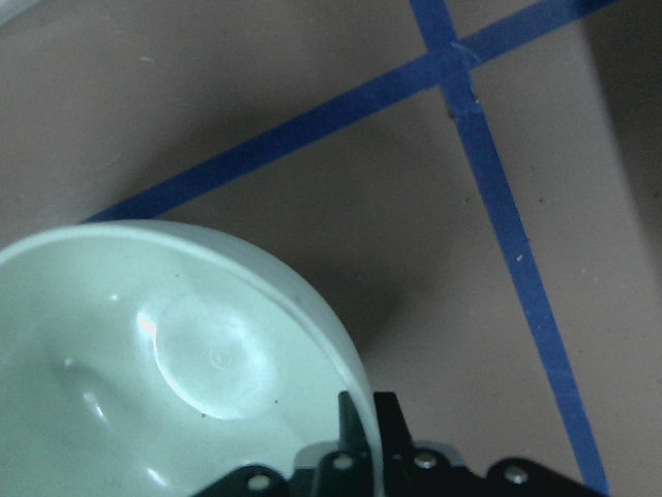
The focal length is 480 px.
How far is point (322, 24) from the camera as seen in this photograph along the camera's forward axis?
0.503ft

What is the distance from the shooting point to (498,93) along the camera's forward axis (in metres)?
0.158

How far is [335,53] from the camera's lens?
156mm

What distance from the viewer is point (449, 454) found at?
118mm

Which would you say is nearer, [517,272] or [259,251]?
[259,251]

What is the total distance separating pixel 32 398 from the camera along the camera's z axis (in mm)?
159

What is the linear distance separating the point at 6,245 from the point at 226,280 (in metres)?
0.091

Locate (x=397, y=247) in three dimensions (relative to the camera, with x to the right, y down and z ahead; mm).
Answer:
(24, 0, 177)

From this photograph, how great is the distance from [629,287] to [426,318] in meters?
0.076

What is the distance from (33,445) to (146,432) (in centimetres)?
3.8

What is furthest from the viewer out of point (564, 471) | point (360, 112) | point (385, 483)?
point (564, 471)

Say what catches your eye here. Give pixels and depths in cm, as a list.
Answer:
- green bowl (155,362): 18.3 cm

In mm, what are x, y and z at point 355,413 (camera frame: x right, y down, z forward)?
(6, 48, 139)

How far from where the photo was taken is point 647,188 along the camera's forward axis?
0.547 feet

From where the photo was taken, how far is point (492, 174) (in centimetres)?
16.7

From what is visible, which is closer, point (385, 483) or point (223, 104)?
point (385, 483)

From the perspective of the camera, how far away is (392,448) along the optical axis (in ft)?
0.402

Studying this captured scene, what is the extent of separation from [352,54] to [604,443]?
0.189 m
